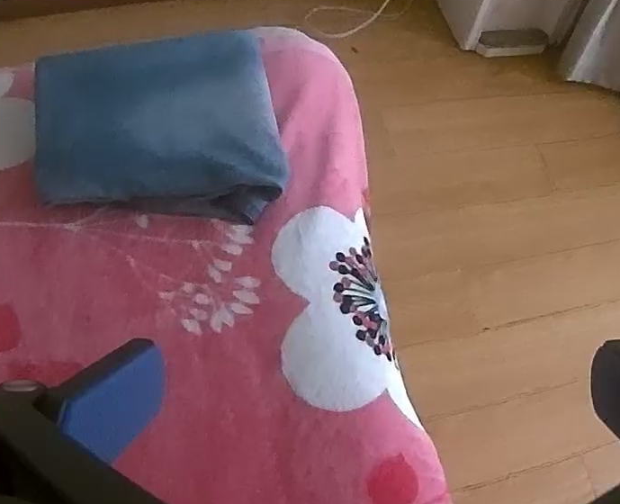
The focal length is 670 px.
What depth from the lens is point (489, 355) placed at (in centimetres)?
113.9

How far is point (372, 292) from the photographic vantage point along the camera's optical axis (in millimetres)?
601

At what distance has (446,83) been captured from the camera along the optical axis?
1430mm

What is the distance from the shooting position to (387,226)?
48.91 inches

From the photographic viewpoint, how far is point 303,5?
4.989 feet

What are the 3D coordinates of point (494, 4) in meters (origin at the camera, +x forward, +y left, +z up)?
(1.322, -0.386, 0.524)

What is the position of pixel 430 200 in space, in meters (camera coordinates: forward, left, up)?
(1.279, -0.231, 0.099)

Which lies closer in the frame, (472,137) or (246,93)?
(246,93)

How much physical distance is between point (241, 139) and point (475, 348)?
0.680 m

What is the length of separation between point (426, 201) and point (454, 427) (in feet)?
1.444

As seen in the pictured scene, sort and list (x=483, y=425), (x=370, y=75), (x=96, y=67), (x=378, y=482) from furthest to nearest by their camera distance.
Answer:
1. (x=370, y=75)
2. (x=483, y=425)
3. (x=96, y=67)
4. (x=378, y=482)

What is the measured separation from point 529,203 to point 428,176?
212 mm

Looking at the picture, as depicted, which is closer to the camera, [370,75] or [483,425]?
[483,425]

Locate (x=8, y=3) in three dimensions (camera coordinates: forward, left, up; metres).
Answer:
(1.385, 0.716, 0.561)

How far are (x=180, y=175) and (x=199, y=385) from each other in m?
0.195

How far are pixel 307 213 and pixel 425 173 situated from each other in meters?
0.742

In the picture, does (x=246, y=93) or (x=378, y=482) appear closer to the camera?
(x=378, y=482)

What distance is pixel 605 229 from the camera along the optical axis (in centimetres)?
128.4

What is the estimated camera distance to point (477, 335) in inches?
45.44

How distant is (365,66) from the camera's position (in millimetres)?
1434

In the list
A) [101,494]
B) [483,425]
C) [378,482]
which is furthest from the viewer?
[483,425]

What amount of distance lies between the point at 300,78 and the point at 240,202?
175 mm

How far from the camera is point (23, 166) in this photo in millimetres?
602
